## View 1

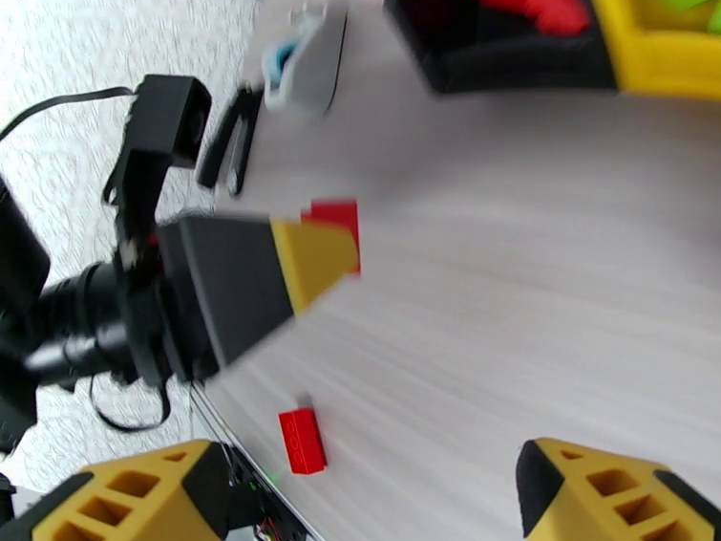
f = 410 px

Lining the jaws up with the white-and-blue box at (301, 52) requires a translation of 7cm left and 11cm up.
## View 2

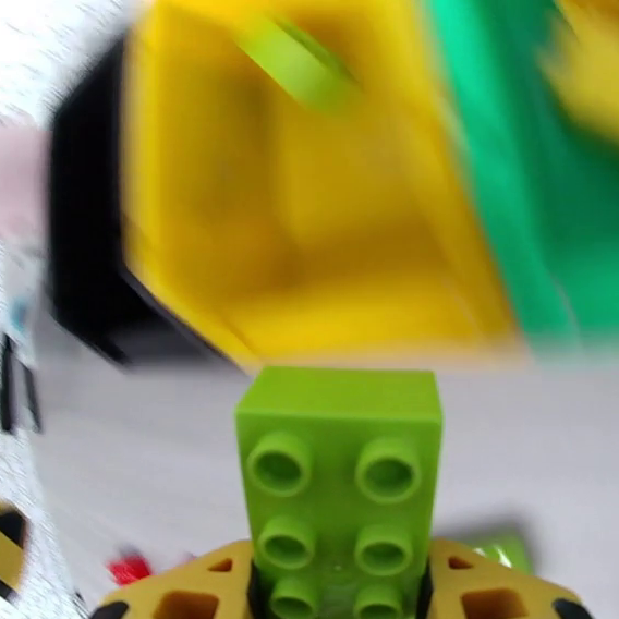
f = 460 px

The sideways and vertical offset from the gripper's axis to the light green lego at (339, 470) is 0cm left and 4cm up.
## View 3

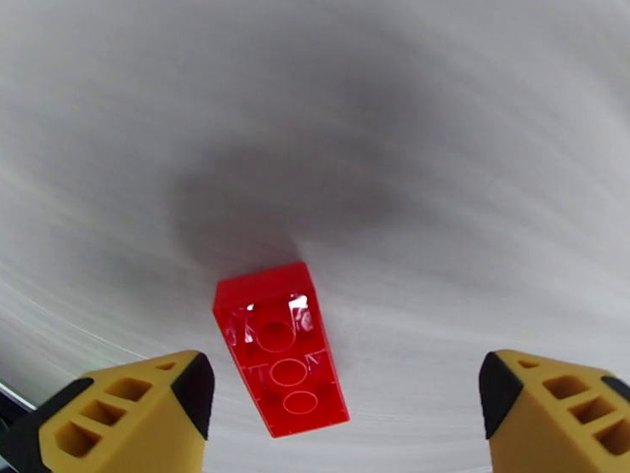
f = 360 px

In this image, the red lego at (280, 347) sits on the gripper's left.
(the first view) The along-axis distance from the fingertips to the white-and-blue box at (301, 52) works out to 32cm.
